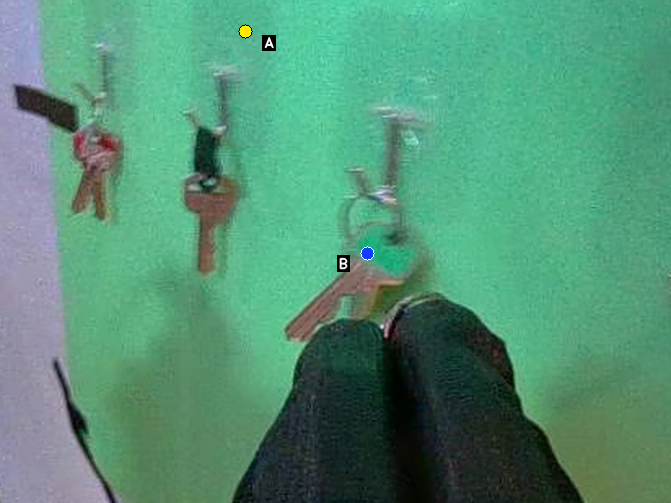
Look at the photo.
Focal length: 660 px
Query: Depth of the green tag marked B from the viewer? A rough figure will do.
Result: 18 cm.
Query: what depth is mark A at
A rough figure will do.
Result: 22 cm.
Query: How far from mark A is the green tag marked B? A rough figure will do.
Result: 9 cm.
